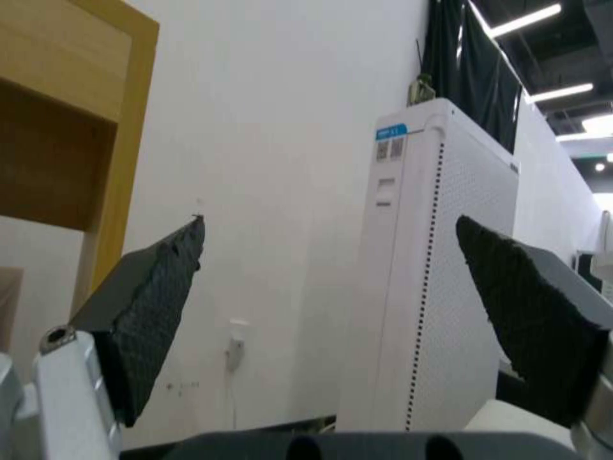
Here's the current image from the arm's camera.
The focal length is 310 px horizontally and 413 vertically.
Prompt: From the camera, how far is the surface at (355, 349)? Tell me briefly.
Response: Depth: 104.5 cm.

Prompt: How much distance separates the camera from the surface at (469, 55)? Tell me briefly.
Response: It's about 206.9 cm away.

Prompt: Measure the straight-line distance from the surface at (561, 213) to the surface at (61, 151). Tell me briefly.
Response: 447.9 cm

